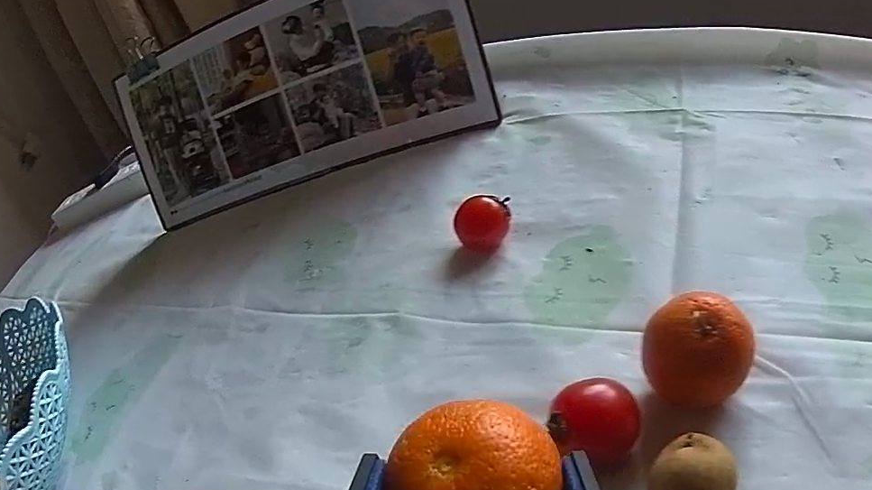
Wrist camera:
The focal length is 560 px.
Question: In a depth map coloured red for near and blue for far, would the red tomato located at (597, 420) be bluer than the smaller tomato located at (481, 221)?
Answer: No.

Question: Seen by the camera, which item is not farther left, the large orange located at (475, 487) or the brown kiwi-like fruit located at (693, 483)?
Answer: The brown kiwi-like fruit.

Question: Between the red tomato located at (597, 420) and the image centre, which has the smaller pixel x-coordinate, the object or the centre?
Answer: The centre.

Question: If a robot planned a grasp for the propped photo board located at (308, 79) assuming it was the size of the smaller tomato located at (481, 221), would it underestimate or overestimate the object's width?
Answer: Underestimate.

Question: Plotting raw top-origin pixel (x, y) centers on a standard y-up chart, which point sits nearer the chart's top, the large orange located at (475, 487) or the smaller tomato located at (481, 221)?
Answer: The large orange.

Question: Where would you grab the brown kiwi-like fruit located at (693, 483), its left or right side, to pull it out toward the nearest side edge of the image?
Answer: Right.

